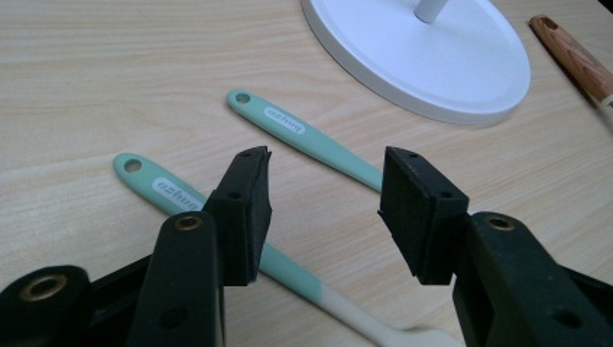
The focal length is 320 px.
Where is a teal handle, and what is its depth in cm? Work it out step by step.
Pixel: (292, 130)
Endpoints: (299, 149), (313, 127)
Span in pixels = √((313 − 299)² + (149 − 127)²) = 26 px
True span ≈ 1.5 cm
Distance = focal length × true span / span in pixels = 320 × 1.5 / 26 = 18.5 cm
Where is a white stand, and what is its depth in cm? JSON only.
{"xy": [441, 61], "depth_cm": 23.9}
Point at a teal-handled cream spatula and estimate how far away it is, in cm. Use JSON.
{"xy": [156, 184], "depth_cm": 13.6}
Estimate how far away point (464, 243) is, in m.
0.077
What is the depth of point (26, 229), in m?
0.120
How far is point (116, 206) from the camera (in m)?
0.133
